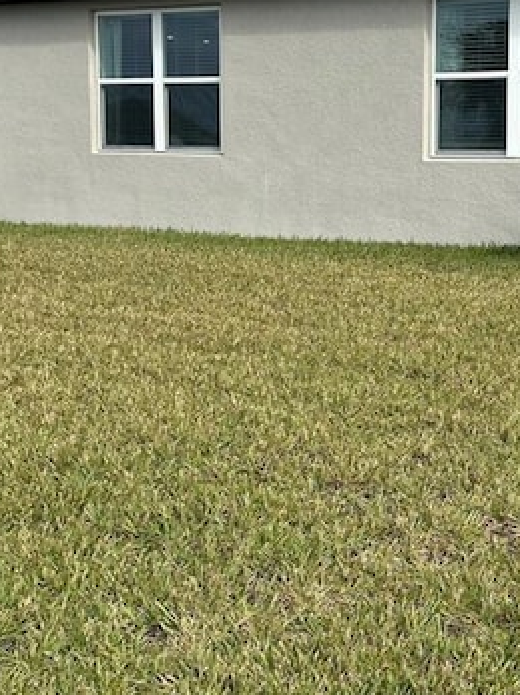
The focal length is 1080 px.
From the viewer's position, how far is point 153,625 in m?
3.03

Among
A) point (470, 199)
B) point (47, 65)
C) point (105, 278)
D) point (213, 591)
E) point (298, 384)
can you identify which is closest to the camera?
point (213, 591)

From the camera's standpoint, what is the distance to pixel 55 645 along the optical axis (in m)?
2.93

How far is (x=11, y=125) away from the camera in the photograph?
14.2 m

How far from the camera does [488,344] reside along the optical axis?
6244mm

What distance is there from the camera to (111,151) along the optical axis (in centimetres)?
1350

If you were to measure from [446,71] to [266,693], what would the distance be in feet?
30.5

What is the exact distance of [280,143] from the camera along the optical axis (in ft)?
39.9

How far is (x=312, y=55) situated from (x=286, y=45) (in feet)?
1.19

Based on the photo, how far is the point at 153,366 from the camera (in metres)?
5.86

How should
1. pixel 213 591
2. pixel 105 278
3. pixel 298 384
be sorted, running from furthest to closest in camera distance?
pixel 105 278, pixel 298 384, pixel 213 591

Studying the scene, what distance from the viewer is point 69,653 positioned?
289 cm

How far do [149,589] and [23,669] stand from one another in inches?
19.0

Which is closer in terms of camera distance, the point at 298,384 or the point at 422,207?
the point at 298,384

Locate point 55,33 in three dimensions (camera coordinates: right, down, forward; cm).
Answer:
(-252, -392, 1361)

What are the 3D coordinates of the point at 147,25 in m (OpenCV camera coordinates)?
(-1.34, -3.90, 13.06)

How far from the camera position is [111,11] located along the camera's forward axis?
43.3 ft

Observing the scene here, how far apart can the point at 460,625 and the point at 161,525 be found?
3.81ft

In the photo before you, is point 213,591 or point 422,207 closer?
point 213,591

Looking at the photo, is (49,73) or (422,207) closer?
(422,207)

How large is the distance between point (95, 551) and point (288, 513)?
648 mm

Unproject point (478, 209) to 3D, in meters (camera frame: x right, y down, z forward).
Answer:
(2.27, -1.43, 10.92)

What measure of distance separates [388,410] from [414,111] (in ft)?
22.6
